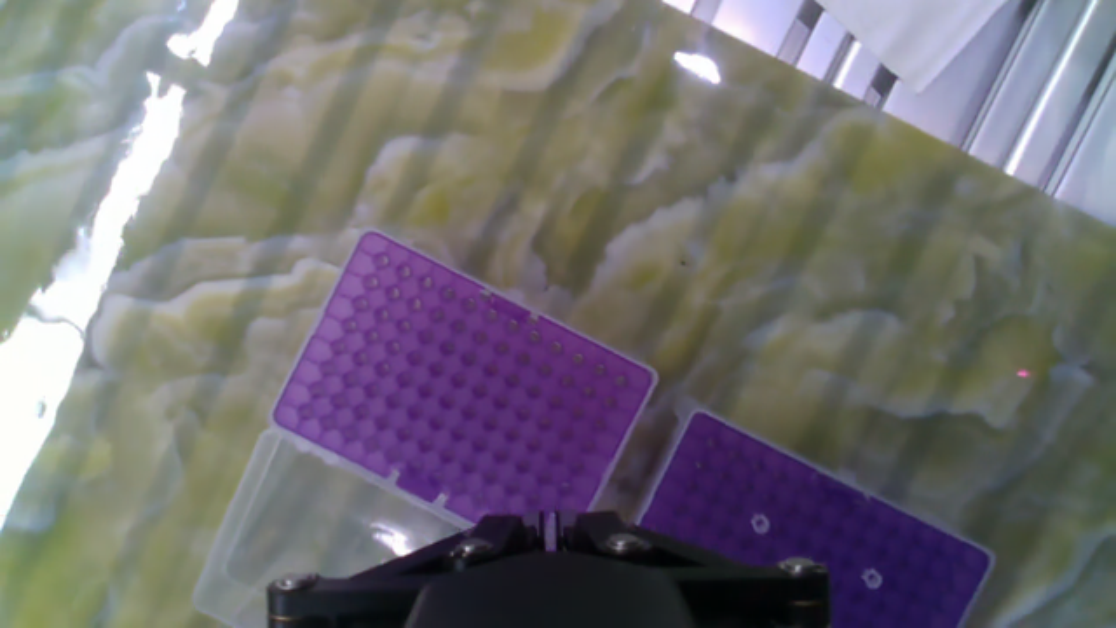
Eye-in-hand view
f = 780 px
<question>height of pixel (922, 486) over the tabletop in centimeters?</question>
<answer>0.0</answer>
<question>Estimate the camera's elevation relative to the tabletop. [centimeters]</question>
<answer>33.0</answer>
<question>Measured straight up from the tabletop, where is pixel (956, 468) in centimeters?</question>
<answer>0.0</answer>
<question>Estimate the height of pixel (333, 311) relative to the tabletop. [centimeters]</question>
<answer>4.4</answer>
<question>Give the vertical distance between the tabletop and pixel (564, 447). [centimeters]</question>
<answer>4.4</answer>
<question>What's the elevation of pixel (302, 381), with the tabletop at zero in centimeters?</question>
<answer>4.3</answer>
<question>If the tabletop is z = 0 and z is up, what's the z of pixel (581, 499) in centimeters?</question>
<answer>4.5</answer>
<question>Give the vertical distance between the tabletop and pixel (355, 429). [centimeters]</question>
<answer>4.4</answer>
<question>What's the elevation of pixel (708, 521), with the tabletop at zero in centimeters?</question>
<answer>4.6</answer>
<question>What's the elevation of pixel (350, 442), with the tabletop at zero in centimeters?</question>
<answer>4.4</answer>
